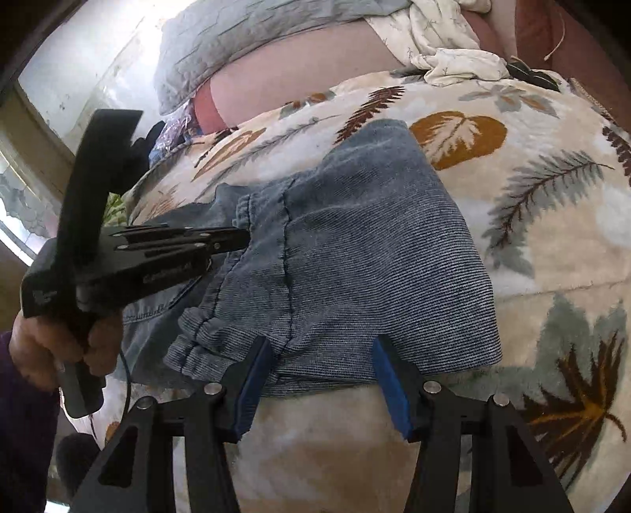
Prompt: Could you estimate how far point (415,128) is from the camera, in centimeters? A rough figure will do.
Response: ~22 cm

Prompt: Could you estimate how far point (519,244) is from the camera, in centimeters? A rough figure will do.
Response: ~11 cm

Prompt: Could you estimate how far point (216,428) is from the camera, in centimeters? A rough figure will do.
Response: ~6 cm

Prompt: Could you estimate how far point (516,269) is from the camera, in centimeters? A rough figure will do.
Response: ~11 cm

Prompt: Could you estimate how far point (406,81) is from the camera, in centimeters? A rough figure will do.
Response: ~31 cm

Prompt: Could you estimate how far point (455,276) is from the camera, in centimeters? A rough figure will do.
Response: ~10 cm

